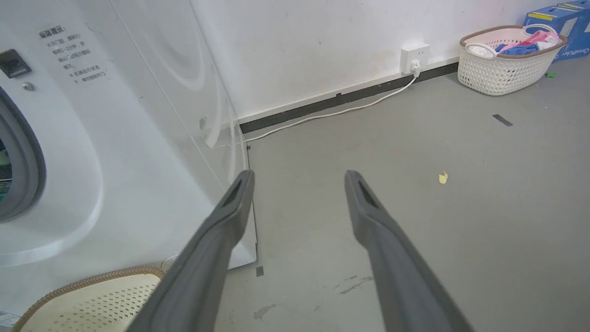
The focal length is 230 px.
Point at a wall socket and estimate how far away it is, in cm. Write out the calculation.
Location: (415, 52)
Edges: (400, 57), (428, 59)
Span in the image = √((428 - 400)² + (59 - 57)²) = 28 px
True span ≈ 10.0 cm
Depth = focal length · true span / span in the image = 230 · 10.0 / 28 = 82.1 cm
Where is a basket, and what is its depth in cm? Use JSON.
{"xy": [496, 75], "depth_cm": 69.1}
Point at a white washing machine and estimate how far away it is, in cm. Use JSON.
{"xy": [123, 160], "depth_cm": 25.4}
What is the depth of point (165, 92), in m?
0.273
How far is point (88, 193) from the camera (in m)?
0.293
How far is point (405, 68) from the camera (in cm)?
82.4
